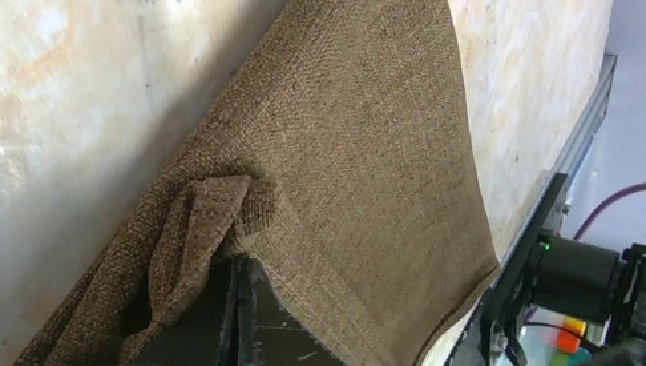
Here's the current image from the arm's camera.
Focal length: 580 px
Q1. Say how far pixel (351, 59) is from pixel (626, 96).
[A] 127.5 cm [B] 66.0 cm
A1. B

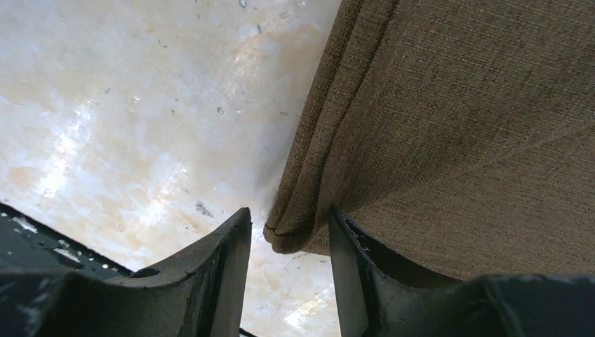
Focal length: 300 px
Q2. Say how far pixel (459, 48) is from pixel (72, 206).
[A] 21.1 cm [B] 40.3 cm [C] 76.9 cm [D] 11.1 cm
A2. A

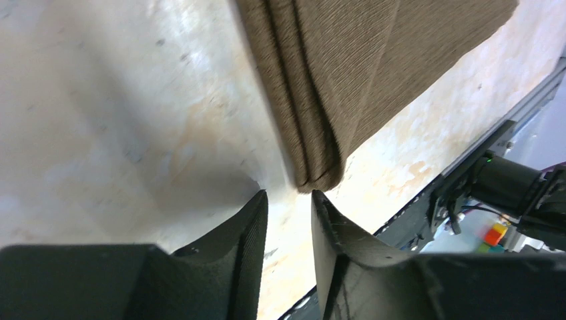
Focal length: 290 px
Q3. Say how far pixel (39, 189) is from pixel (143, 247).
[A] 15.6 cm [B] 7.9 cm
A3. B

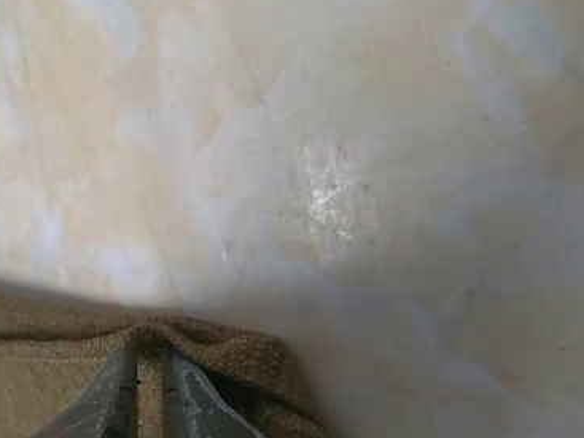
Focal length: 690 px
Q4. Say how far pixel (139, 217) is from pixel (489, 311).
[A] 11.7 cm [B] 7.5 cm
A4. B

